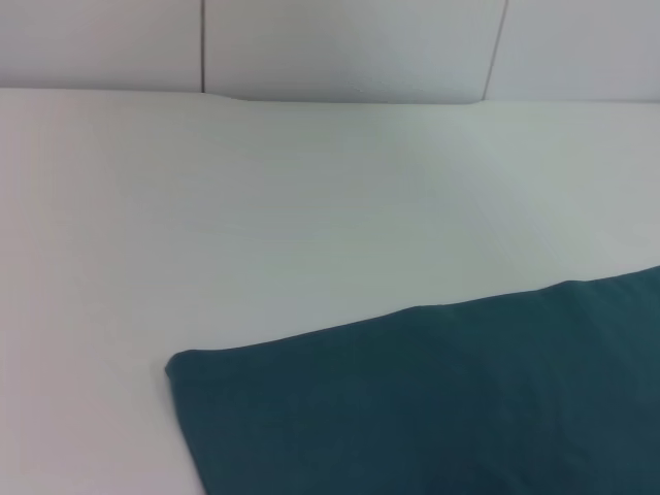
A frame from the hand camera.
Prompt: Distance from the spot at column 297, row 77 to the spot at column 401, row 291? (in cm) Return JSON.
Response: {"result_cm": 42.5}

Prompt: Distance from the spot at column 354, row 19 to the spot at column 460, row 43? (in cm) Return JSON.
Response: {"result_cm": 15.6}

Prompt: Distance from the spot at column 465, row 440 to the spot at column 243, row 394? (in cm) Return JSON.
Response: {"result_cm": 12.8}

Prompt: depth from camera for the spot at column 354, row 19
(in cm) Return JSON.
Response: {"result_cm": 77.2}

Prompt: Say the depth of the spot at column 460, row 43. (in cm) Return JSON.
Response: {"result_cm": 83.3}

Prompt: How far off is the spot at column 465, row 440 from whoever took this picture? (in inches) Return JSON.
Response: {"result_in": 13.9}

